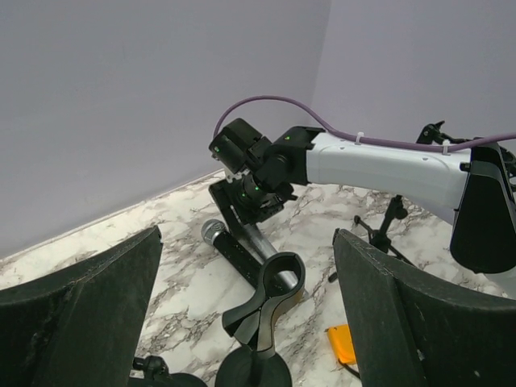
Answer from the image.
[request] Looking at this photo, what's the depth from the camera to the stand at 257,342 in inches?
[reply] about 10.8in
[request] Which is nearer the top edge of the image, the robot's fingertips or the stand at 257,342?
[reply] the robot's fingertips
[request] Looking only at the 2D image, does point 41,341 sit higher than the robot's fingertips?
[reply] no
